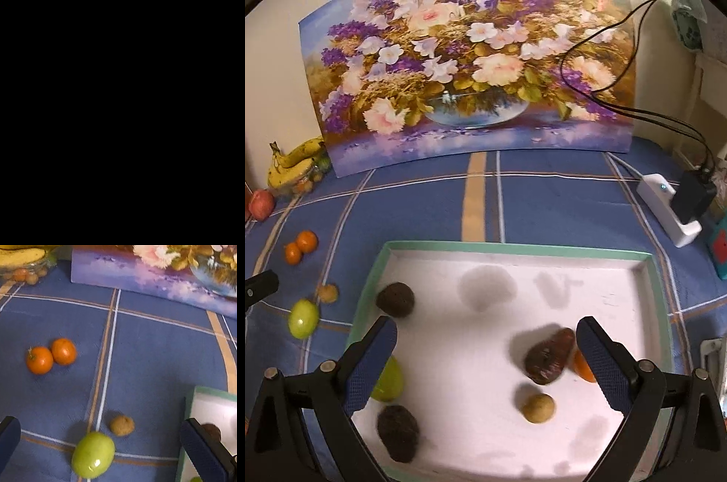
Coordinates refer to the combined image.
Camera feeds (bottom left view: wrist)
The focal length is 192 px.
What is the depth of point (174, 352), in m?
0.276
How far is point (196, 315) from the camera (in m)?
0.337
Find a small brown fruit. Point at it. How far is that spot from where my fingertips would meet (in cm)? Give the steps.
Where the fingertips would meet: pixel (97, 411), depth ≈ 13.1 cm
Small brown fruit: pixel (122, 425), depth ≈ 19.8 cm
Forward = object depth − fingertip depth = 19.8 − 13.1 = 6.7 cm
Right of the fingertips ≈ 2.6 cm
Down from the fingertips ≈ 3.5 cm
Straight-line distance = √(forward² + right² + down²) = √(6.7² + 2.6² + 3.5²) = 8.0 cm
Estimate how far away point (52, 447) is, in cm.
19.5
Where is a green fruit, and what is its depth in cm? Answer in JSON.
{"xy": [93, 454], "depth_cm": 16.6}
